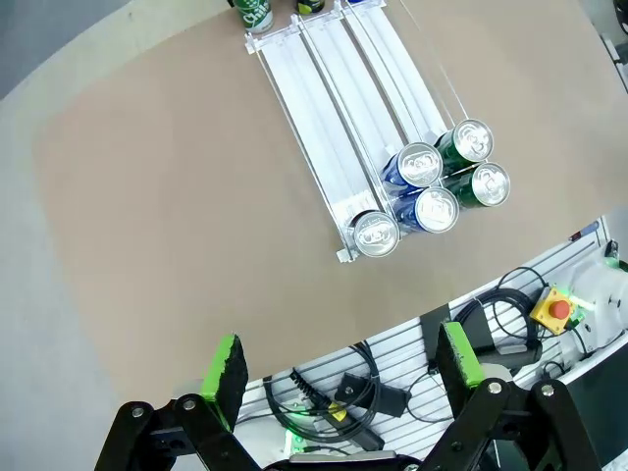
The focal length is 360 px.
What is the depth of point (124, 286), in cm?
54.2
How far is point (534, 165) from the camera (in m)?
0.51
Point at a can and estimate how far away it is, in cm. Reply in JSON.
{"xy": [433, 210], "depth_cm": 37.8}
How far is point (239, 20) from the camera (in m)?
0.51
